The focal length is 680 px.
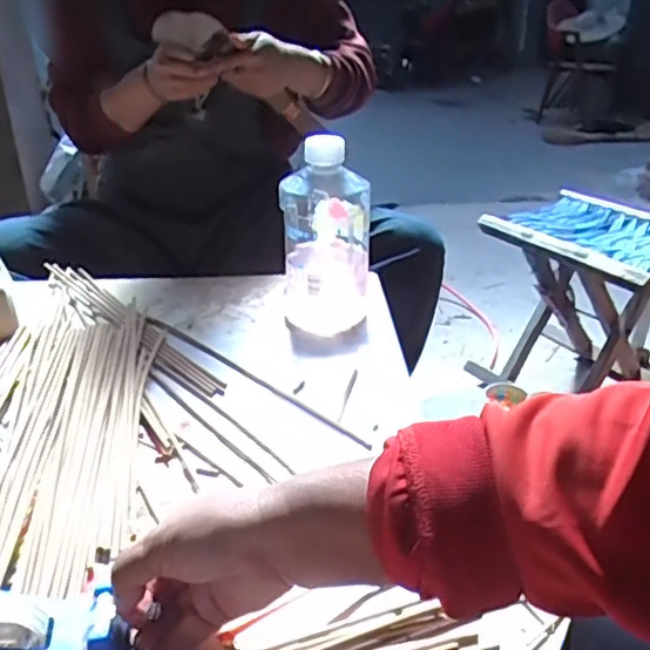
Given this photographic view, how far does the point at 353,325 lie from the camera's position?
757 millimetres

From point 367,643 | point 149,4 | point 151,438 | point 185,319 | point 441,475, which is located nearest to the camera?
point 441,475

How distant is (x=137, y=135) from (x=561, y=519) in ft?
3.048

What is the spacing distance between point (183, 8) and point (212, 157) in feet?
0.760

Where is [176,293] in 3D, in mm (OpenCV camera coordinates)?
(-178, -37, 810)

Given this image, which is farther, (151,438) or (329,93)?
(329,93)

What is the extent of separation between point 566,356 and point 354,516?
3.573 feet

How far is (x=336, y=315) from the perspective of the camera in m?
0.752

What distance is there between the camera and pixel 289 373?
2.190 feet

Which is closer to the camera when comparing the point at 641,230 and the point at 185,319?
the point at 185,319

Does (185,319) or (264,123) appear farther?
(264,123)

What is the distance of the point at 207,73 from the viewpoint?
0.891 m

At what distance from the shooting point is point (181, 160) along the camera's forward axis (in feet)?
3.449

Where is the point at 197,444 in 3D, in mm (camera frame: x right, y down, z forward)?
(-105, 98, 559)

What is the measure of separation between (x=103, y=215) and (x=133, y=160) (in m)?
0.099

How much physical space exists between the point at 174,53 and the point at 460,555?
79.4 centimetres

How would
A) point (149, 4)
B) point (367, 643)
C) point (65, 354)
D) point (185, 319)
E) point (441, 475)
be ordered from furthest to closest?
point (149, 4) > point (185, 319) > point (65, 354) > point (367, 643) > point (441, 475)

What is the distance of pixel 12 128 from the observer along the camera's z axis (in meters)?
1.860

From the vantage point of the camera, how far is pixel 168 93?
0.938 m

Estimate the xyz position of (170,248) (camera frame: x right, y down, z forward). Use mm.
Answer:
(-239, -119, 1047)

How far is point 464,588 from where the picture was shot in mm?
312

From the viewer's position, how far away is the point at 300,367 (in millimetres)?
675

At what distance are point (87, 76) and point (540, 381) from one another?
3.375 feet
